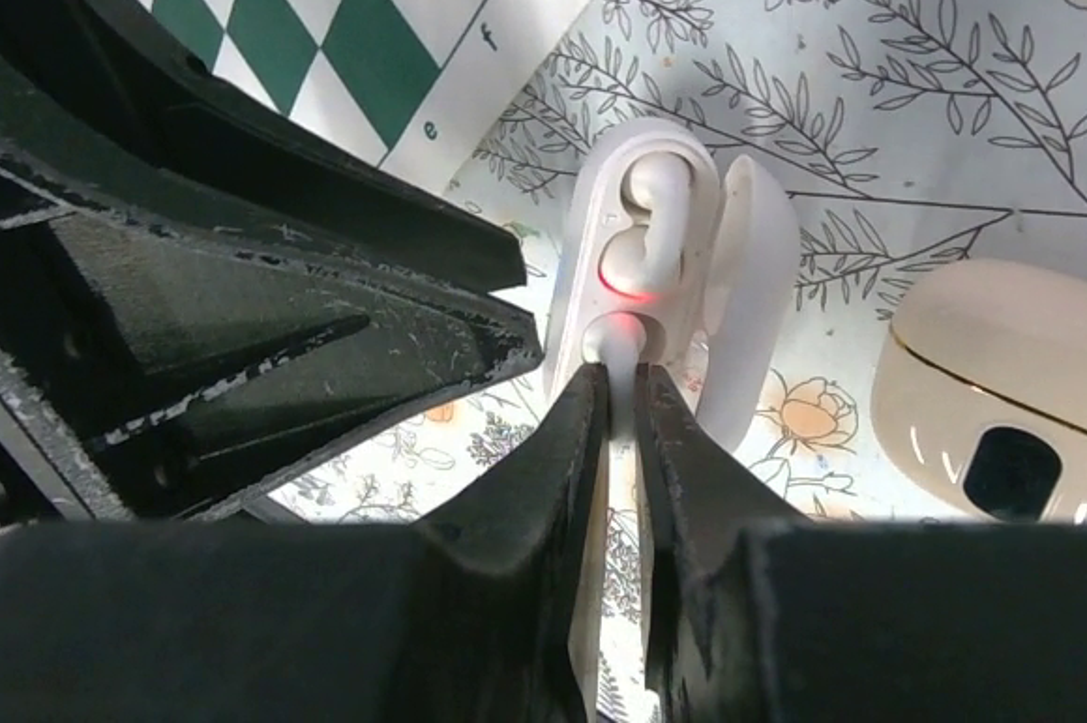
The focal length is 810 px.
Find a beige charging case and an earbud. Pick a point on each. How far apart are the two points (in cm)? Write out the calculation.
Beige charging case: at (1067, 409), depth ≈ 11.8 cm
Earbud: at (638, 265), depth ≈ 14.3 cm
Gap across the image ≈ 6.6 cm
Depth gap = 14.3 − 11.8 = 2.5 cm
Straight-line distance = √(gap across the image² + depth gap²) = √(6.6² + 2.5²) = 7.1 cm
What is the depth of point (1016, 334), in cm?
12.2
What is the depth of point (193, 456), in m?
0.154
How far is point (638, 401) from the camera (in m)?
0.124
